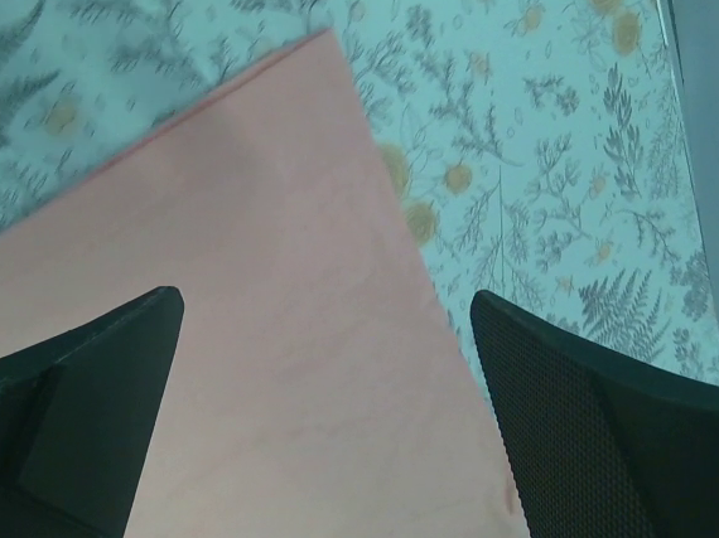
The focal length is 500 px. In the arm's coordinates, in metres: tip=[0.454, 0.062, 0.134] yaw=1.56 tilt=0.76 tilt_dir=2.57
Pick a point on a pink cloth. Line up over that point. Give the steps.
Pink cloth: pixel (324, 412)
Spot straight below the gripper: (220, 223)
Offset right in the image ≈ 0.060 m
Offset up in the image ≈ -0.128 m
Image right, in the arm's axes = (cos(yaw), sin(yaw)) = (cos(1.56), sin(1.56)) = (0.011, 1.000)
Image up, in the arm's axes = (-sin(yaw), cos(yaw)) = (-1.000, 0.011)
Move = offset right × image right + offset up × image up = 0.060 × (0.011, 1.000) + (-0.128) × (-1.000, 0.011) = (0.129, 0.059) m
Goal = tip + move = (0.454, 0.062) + (0.129, 0.059) = (0.583, 0.121) m
Distance to move = √(0.129² + 0.059²) = 0.142 m
Lined up to begin with (within 0.02 m)? 0.142 ≥ 0.02, so no
